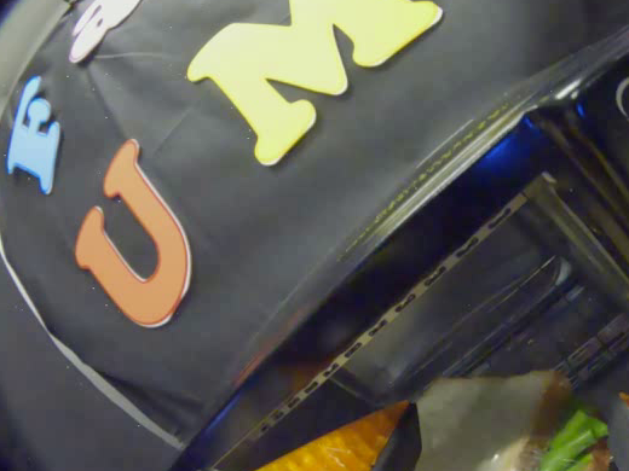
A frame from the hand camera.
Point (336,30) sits 48.5 cm from the camera.
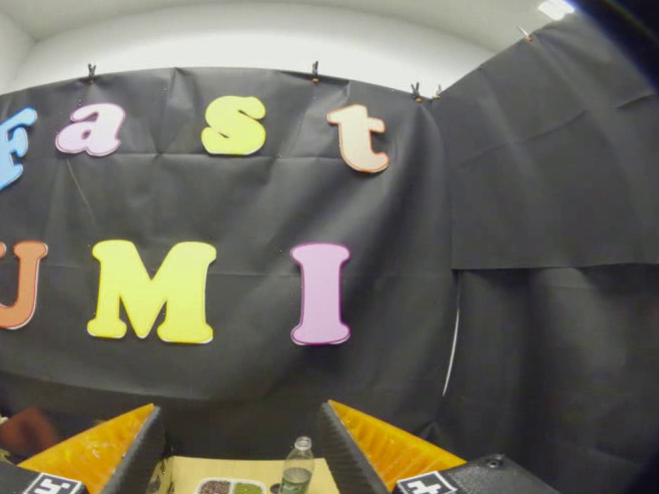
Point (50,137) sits 65.8 cm from the camera.
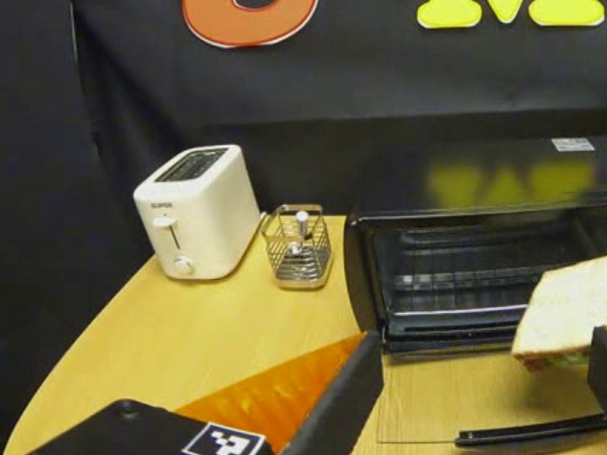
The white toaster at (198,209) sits 58.7 cm from the camera.
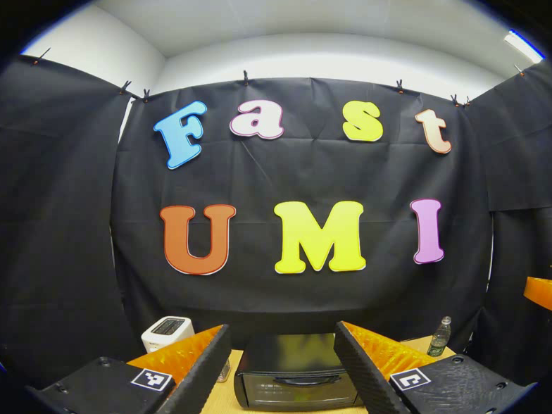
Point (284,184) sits 79.3 cm from the camera.
